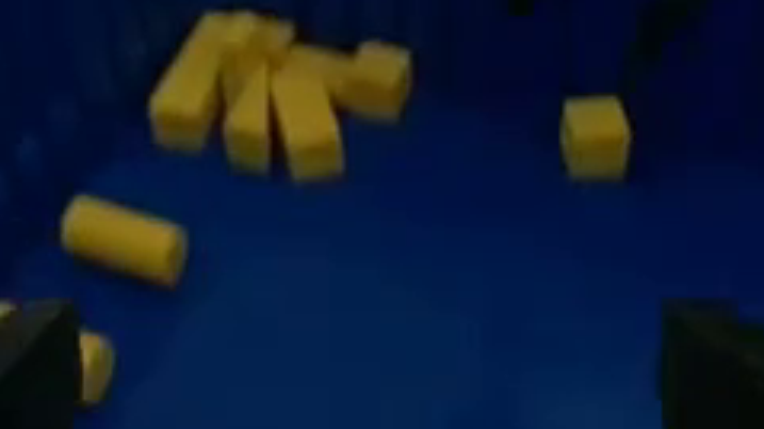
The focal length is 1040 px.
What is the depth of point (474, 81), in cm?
59.2
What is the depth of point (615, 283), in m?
0.505
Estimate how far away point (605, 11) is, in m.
0.521
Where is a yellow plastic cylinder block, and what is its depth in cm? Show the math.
Location: (132, 241)
Edge pixels: (62, 219), (183, 260)
Size in the image = sqrt((183 - 62)^2 + (260 - 219)^2) = 128 px
Physical size: about 6.9 cm
Depth = focal length * physical size / size in the image = 1040 * 6.9 / 128 = 56.1 cm
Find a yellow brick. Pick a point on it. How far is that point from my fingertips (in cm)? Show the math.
Where the fingertips would meet: pixel (381, 347), depth: about 11.0 cm
Yellow brick: pixel (592, 113), depth: about 54.1 cm
Ahead = object depth - fingertip depth = 54.1 - 11.0 = 43.1 cm
Right of the fingertips: about 15.1 cm
Down from the fingertips: about -4.6 cm
Straight-line distance = sqrt(ahead^2 + right^2 + down^2) = sqrt(43.1^2 + 15.1^2 + (-4.6)^2) = 45.9 cm
